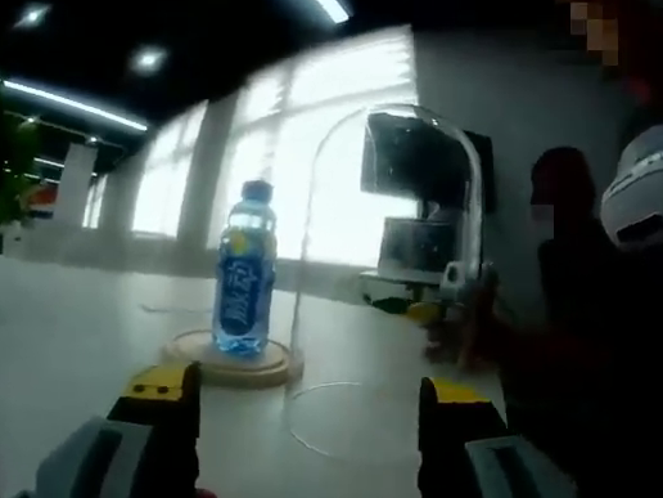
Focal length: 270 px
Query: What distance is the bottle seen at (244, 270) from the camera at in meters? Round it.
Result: 0.3
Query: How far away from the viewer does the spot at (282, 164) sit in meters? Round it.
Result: 2.0
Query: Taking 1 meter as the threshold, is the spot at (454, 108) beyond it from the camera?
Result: Yep
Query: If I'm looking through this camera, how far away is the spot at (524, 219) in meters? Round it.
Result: 1.1
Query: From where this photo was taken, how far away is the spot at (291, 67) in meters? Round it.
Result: 2.2
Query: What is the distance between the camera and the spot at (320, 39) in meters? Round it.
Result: 2.1
